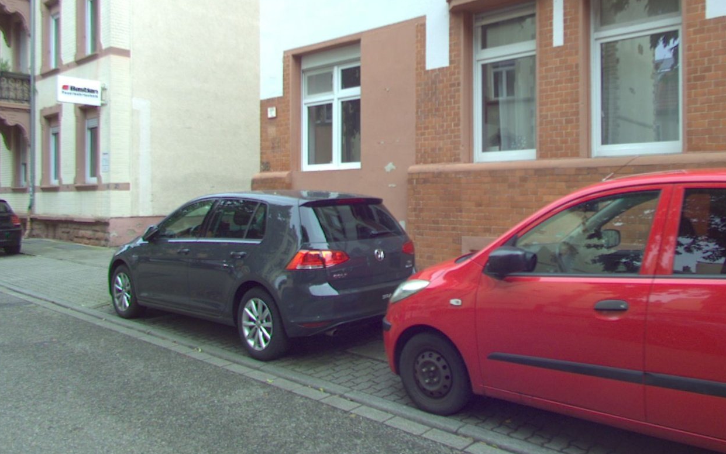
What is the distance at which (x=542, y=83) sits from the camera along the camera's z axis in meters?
7.34

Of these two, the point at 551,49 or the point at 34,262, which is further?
the point at 34,262

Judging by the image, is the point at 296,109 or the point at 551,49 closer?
the point at 551,49

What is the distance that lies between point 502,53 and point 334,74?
10.2 feet

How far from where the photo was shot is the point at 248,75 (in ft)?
58.0

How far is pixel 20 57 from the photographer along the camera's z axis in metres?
19.8

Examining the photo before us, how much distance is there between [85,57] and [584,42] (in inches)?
531

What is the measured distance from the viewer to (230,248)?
540 centimetres

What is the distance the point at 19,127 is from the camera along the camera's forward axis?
18.4 metres

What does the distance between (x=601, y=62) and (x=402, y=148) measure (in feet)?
9.37

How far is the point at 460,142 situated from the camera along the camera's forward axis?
24.7 ft

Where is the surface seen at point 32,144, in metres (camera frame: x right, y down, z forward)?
(-10.19, -2.52, 18.41)

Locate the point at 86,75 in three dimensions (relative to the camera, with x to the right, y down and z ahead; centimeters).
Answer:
(-731, -392, 1558)

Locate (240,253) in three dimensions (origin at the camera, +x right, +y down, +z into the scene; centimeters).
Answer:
(-108, 22, 528)

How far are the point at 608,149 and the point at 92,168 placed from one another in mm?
14482

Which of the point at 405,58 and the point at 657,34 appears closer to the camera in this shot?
the point at 657,34

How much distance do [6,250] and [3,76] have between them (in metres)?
6.23

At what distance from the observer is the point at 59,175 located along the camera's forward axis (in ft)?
55.7

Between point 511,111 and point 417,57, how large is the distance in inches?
58.1

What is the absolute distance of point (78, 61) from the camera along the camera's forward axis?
51.6 feet

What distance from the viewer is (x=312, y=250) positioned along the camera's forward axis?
15.8ft

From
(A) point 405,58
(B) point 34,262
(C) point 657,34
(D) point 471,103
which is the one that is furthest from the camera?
(B) point 34,262

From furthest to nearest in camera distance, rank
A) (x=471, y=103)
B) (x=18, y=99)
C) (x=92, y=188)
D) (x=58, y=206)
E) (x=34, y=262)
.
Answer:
(x=18, y=99)
(x=58, y=206)
(x=92, y=188)
(x=34, y=262)
(x=471, y=103)
